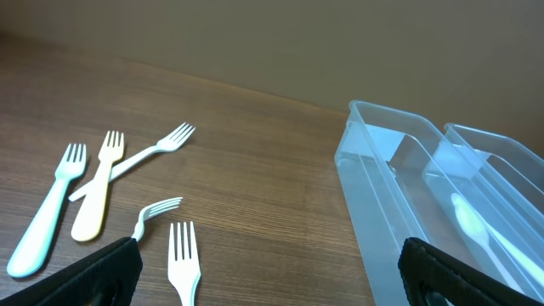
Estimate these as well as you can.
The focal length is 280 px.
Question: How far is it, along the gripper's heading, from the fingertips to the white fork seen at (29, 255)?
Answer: 87 mm.

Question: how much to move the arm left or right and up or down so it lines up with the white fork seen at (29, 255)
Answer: 191 mm to the left, 94 mm down.

